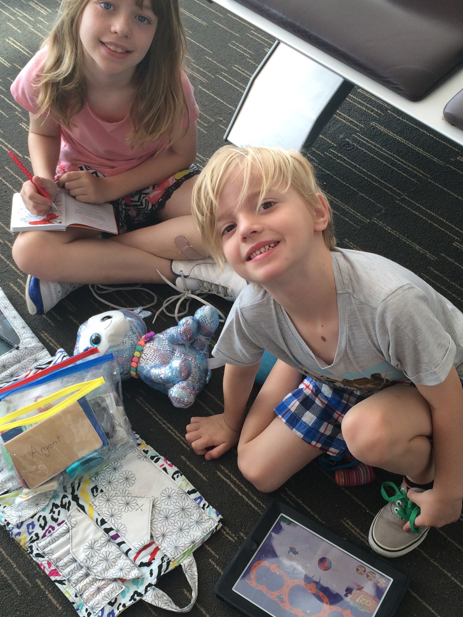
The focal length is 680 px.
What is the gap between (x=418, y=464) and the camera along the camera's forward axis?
1.12 m

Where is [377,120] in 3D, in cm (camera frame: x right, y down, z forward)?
(41, -53, 195)

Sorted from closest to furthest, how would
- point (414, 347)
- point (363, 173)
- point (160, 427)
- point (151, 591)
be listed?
point (414, 347)
point (151, 591)
point (160, 427)
point (363, 173)

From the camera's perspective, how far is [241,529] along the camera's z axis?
123 centimetres

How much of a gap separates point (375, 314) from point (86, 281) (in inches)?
29.9

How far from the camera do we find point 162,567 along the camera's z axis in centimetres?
117

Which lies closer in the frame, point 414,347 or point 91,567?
point 414,347

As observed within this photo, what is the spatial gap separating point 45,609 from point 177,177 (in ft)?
3.12

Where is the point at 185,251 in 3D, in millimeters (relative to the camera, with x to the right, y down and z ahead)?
(-103, -126, 1522)

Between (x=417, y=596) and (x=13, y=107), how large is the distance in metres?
1.62

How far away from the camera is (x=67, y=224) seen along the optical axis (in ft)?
4.62

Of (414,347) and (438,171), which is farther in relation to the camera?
(438,171)

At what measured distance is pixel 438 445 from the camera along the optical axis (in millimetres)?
1077

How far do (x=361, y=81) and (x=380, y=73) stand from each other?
0.05 meters

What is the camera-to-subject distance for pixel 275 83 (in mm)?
1785

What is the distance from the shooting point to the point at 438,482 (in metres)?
1.10

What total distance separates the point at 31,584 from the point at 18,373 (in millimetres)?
442

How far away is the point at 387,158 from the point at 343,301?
952 millimetres

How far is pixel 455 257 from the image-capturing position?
64.3 inches

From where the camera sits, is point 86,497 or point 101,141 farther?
point 101,141

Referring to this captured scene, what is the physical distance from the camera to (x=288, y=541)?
121 centimetres

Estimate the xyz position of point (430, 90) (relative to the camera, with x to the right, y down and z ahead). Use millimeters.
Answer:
(393, -430, 1373)

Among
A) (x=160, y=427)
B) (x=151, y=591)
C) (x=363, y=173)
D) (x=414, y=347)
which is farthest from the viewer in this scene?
(x=363, y=173)
